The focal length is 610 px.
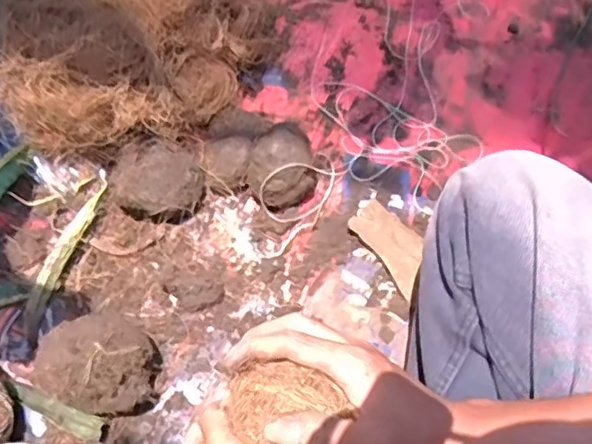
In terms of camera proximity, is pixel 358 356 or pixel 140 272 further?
pixel 140 272

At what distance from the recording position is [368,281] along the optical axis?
61.7 centimetres

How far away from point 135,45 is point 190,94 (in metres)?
0.098

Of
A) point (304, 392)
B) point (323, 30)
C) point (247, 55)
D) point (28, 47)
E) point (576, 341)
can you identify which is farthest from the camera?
point (323, 30)

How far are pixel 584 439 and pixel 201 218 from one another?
435mm

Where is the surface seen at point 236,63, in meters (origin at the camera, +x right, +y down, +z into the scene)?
(-0.068, -0.182, 0.699)

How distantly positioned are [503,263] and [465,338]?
0.060m

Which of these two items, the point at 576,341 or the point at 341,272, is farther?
the point at 341,272

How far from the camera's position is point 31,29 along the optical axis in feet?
1.823

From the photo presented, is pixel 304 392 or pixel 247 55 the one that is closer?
pixel 304 392

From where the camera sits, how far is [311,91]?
750 millimetres

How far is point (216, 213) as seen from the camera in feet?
2.169

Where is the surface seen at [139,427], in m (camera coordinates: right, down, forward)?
(-0.141, 0.185, 0.547)

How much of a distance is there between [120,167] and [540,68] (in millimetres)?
505

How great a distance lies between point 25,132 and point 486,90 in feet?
1.723

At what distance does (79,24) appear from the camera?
0.563 metres

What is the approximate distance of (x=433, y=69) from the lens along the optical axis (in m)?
0.772

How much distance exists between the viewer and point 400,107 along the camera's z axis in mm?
742

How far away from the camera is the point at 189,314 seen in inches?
23.66

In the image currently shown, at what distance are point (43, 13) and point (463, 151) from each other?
0.465m

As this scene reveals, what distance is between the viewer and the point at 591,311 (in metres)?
0.398

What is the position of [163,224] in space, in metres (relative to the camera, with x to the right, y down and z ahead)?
(-0.140, 0.003, 0.641)

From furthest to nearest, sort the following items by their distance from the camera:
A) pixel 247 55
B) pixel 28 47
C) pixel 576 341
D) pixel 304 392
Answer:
1. pixel 247 55
2. pixel 28 47
3. pixel 576 341
4. pixel 304 392
